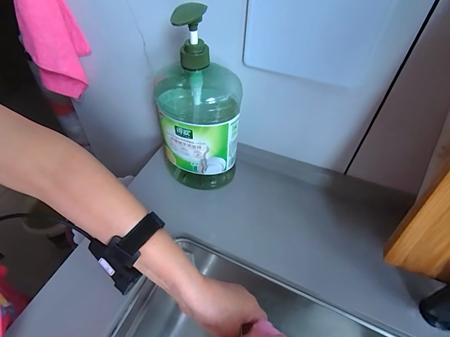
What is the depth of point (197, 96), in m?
0.35
